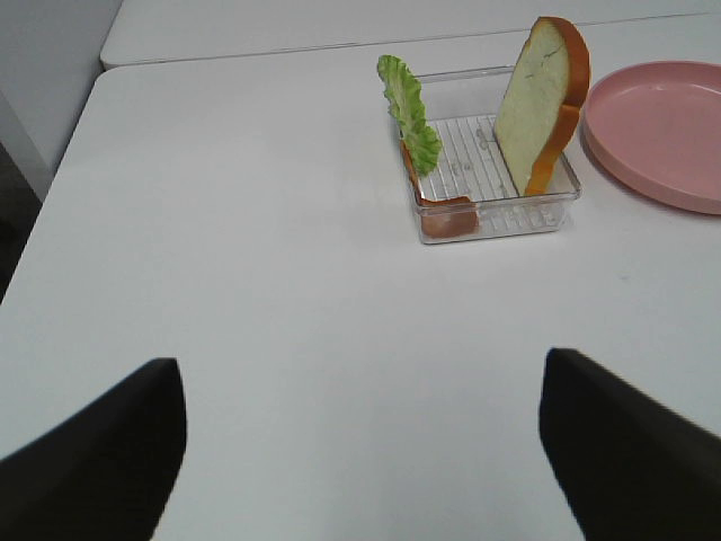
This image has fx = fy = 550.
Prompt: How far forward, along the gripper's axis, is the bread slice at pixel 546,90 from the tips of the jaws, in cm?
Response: 36.2

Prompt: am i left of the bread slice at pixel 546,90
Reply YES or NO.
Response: YES

